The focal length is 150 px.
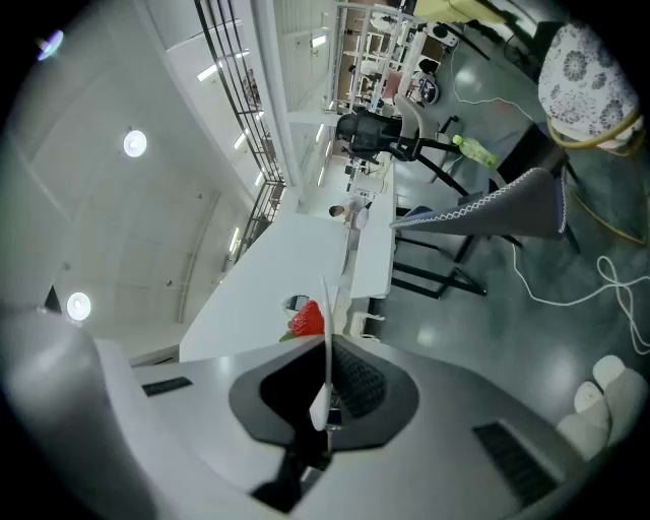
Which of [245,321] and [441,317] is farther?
[245,321]

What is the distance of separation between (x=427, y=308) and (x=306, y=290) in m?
1.896

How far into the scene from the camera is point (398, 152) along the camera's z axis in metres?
1.268

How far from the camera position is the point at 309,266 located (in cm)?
272.3

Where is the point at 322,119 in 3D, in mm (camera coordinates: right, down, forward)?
(-104, -2822, 2369)

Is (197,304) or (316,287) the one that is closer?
(316,287)

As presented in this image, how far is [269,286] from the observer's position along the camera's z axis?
2.612m

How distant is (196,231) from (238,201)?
8.223 ft

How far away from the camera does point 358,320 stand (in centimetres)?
214.2

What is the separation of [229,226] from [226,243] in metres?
0.804

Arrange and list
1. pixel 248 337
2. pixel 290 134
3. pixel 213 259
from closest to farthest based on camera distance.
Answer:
pixel 248 337, pixel 290 134, pixel 213 259

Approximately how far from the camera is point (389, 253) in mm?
588

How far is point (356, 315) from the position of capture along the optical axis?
2171 mm

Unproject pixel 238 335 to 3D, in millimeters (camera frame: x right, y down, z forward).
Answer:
(-1594, 1312, 2340)

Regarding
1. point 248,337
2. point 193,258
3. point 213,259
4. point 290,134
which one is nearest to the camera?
point 248,337

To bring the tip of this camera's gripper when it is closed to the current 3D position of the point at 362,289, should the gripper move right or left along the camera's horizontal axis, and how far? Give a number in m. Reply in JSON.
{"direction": "right", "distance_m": 0.213}

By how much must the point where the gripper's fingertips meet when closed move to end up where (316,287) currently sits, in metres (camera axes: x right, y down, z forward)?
(-0.192, 0.403, 2.540)

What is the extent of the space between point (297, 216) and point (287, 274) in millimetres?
1177

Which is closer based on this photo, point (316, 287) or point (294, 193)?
point (316, 287)

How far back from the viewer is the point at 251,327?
7.898ft

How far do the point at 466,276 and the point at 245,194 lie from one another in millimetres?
7763

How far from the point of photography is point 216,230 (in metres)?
5.708

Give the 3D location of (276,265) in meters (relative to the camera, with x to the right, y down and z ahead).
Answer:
(-0.930, 0.066, 2.703)

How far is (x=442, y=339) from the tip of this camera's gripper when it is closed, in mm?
1347

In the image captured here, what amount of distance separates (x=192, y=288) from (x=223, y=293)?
14.142 feet

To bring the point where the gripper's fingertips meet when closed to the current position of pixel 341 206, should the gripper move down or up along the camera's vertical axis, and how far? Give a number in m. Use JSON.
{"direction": "up", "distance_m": 1.028}

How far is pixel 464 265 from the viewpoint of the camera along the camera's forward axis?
3.043ft
